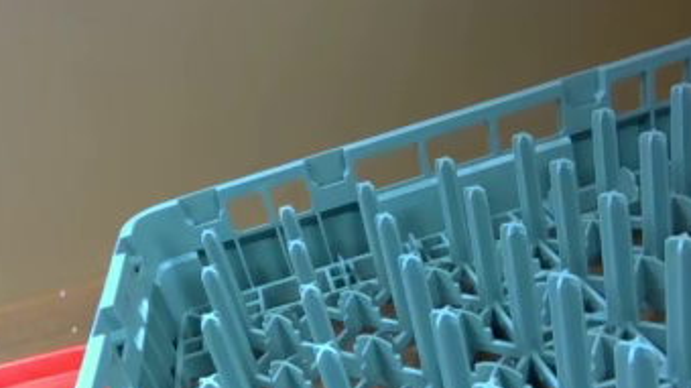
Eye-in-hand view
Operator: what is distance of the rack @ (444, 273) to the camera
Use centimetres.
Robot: 43.5 cm
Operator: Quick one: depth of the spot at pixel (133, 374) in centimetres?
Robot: 34.0 cm
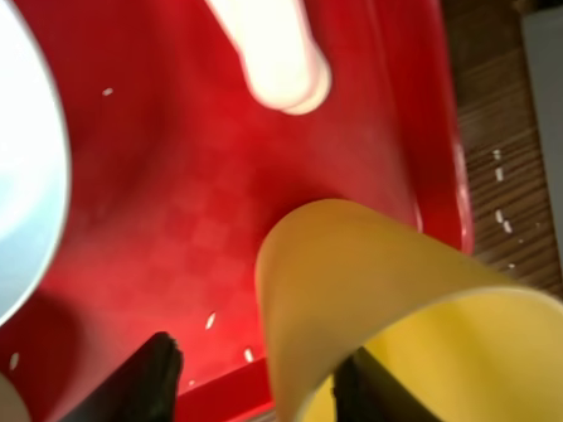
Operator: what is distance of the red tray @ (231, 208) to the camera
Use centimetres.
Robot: 15.2 cm
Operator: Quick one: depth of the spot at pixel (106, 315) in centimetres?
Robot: 15.5 cm
